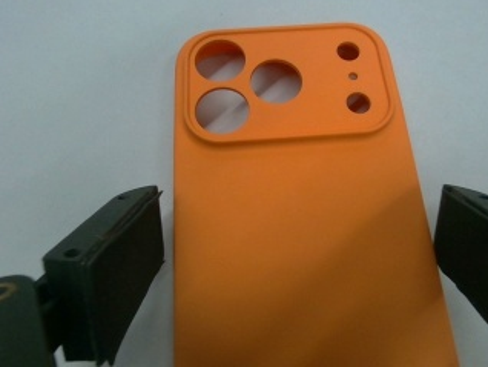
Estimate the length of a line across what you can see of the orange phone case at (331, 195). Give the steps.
Physical size: about 6.8 cm
Edge pixels: (175, 195), (421, 195)
Size in pixels = 421 - 175 = 246 px
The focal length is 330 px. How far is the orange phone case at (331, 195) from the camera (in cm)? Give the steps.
Depth = focal length * physical size / size in pixels = 330 * 6.8 / 246 = 9.1 cm
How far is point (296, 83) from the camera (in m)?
0.108
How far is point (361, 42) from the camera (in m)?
0.105
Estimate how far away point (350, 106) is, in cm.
10.2
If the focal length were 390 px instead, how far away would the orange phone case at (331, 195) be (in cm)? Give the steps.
Depth = focal length * physical size / size in pixels = 390 * 6.8 / 246 = 10.8 cm
